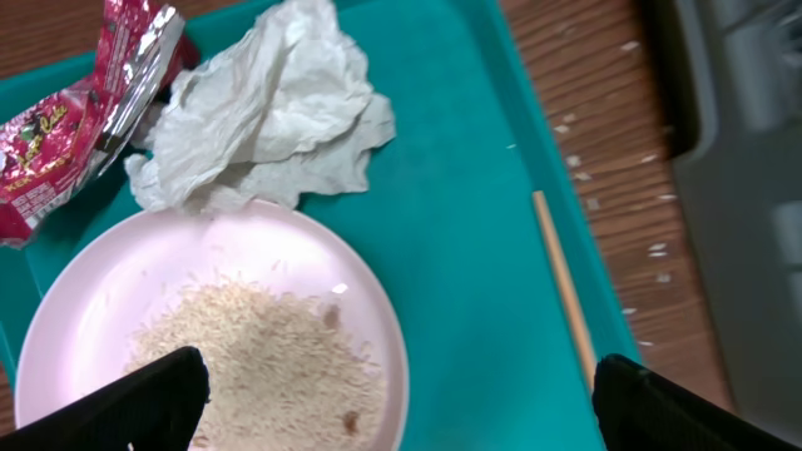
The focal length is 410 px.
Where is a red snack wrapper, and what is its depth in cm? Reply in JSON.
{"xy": [65, 138], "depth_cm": 19.8}
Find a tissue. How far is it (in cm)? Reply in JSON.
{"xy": [273, 120], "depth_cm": 20.2}
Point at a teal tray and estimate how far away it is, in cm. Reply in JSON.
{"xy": [441, 229], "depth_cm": 23.4}
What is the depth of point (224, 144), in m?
0.195
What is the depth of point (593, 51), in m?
0.251
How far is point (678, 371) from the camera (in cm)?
23.7
